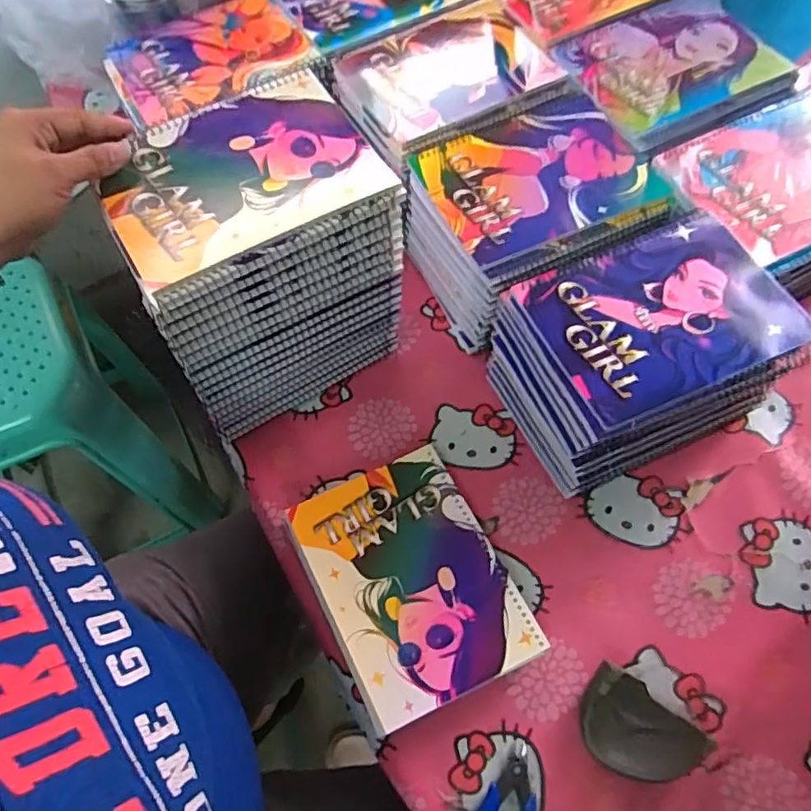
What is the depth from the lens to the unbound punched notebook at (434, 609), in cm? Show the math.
Edges: (351, 476), (465, 695)
True span across the line of sight ≈ 21.3 cm
Apparent span = √((465 - 351)² + (695 - 476)²) = 247 px
Focal length ≈ 570 px
Distance from the camera = focal length × true span / apparent span = 570 × 21.3 / 247 = 49.2 cm
